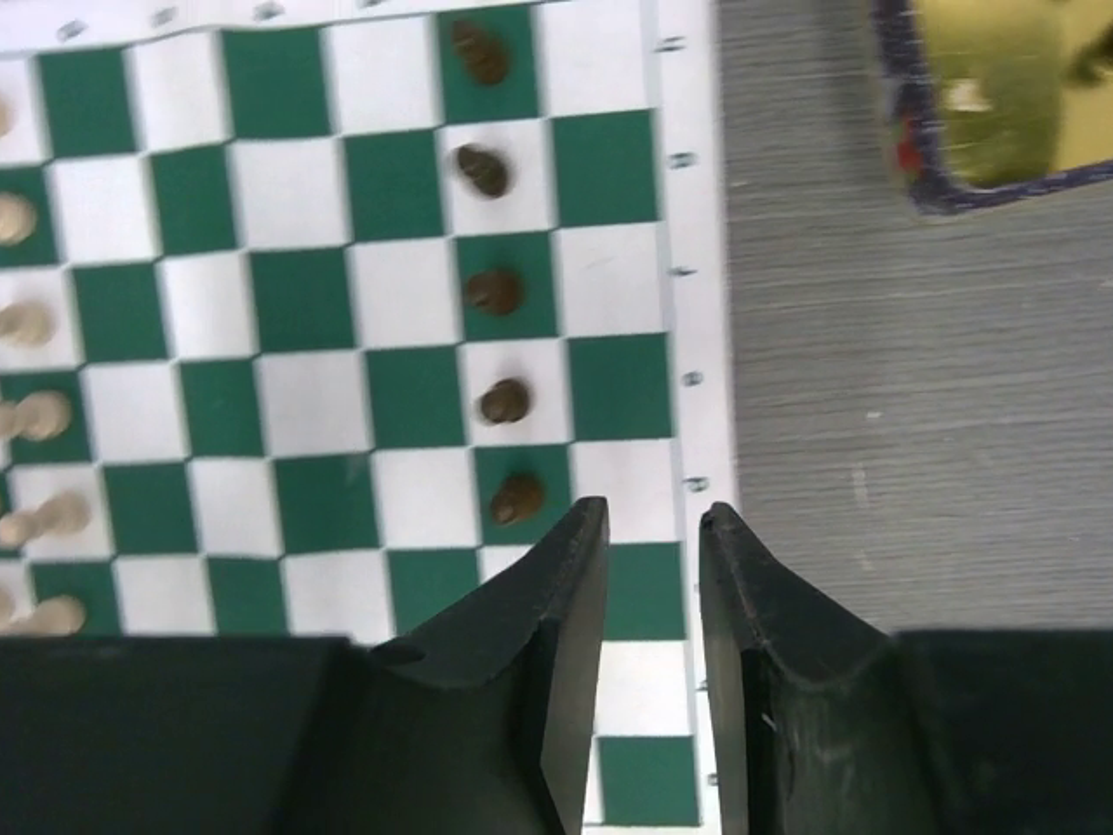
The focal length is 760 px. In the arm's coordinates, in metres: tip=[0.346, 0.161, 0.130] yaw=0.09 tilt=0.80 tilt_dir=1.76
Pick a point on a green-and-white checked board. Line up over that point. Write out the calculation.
Green-and-white checked board: pixel (256, 251)
Where the gripper would land: (686, 452)
Error right in the image ~ -0.153 m
Error up in the image ~ 0.071 m
Image right, in the arm's axes = (cos(yaw), sin(yaw)) = (cos(0.09), sin(0.09)) = (0.996, 0.090)
Image up, in the arm's axes = (-sin(yaw), cos(yaw)) = (-0.090, 0.996)
Move = error right * image right + error up * image up = -0.153 * (0.996, 0.090) + 0.071 * (-0.090, 0.996) = (-0.159, 0.057) m
Target = tip + move = (0.346, 0.161) + (-0.159, 0.057) = (0.187, 0.218) m
Length of the move = sqrt((-0.159)**2 + 0.057**2) = 0.169 m
Lined up before the move (within 0.02 m)? 0.169 >= 0.02, so no
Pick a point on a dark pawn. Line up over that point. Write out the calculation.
Dark pawn: pixel (517, 503)
Where the gripper would land: (686, 452)
Error right in the image ~ -0.059 m
Error up in the image ~ -0.018 m
Image right, in the arm's axes = (cos(yaw), sin(yaw)) = (cos(0.09), sin(0.09)) = (0.996, 0.090)
Image up, in the arm's axes = (-sin(yaw), cos(yaw)) = (-0.090, 0.996)
Move = error right * image right + error up * image up = -0.059 * (0.996, 0.090) + (-0.018) * (-0.090, 0.996) = (-0.057, -0.023) m
Target = tip + move = (0.346, 0.161) + (-0.057, -0.023) = (0.289, 0.138) m
Length of the move = sqrt((-0.057)**2 + (-0.023)**2) = 0.061 m
Lined up before the move (within 0.02 m)? 0.061 >= 0.02, so no
